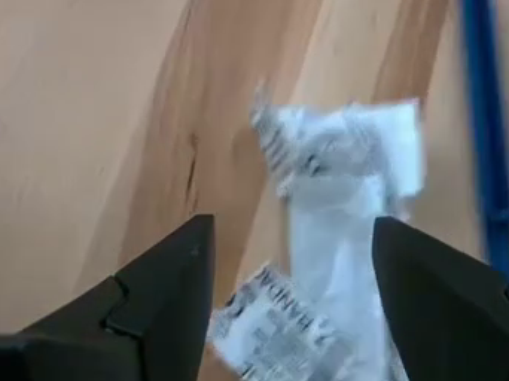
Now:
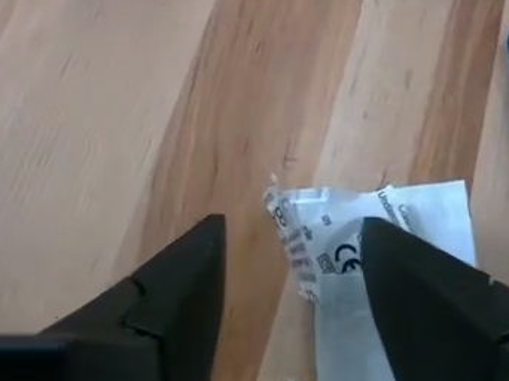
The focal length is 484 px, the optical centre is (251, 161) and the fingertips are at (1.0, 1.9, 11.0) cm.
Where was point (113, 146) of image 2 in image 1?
[119, 69]
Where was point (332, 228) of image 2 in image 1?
[304, 140]
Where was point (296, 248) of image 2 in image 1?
[274, 153]
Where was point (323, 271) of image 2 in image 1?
[297, 173]
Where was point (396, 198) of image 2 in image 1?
[359, 119]
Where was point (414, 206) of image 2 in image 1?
[373, 124]
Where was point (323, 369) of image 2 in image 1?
[296, 251]
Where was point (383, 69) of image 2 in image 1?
[353, 10]
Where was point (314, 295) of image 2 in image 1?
[289, 191]
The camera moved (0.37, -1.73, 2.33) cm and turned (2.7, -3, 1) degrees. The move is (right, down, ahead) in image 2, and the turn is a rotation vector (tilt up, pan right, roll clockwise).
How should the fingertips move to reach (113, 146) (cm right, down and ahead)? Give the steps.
Match in image 1: (119, 69)
Lens distortion: small
Corrected for the turn = (119, 69) rotated by (-2.7, 3, -1) degrees = (145, 96)
Shift in y = 96 − 146 = -50 px
Pixels from centre = 96 − 161 = -65 px
Depth = (focal length × move down − pixels from centre × move ahead) / shift = (484 × (-1.73) − (-65) × 2.33) / (-50) = (-837.32 − (-151.45)) / (-50) = -685.87 / (-50) = 13.7 cm
Right of the camera = (x − centre x) × depth / focal length = (113 − 251) × 13.7 / 484 = -3.9 cm
Down from the camera = (y − centre y) × depth / focal length = (146 − 161) × 13.7 / 484 = -0.4 cm
Offset = (right, down, depth) − fingertips = (-3.9, -0.4, 13.7) − (1.0, 1.9, 11.0) = (-4.9, -2.3, 2.7) cm
Would closing now pinch that exact spot? no
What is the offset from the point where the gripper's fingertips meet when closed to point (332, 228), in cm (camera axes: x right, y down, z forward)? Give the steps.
Match in image 1: (304, 140)
Lens distortion: small
Corrected for the turn = (304, 140) rotated by (-2.7, 3, -1) degrees = (330, 162)
Shift in y = 162 − 228 = -66 px
Pixels from centre = 162 − 161 = 1 px
Depth = (focal length × move down − pixels from centre × move ahead) / shift = (484 × (-1.73) − 1 × 2.33) / (-66) = (-837.32 − 2.33) / (-66) = -839.65 / (-66) = 12.7 cm
Right of the camera = (x − centre x) × depth / focal length = (332 − 251) × 12.7 / 484 = 2.1 cm
Down from the camera = (y − centre y) × depth / focal length = (228 − 161) × 12.7 / 484 = 1.8 cm
Offset = (right, down, depth) − fingertips = (2.1, 1.8, 12.7) − (1.0, 1.9, 11.0) = (1.1, -0.1, 1.7) cm
Would closing now pinch that exact spot? no
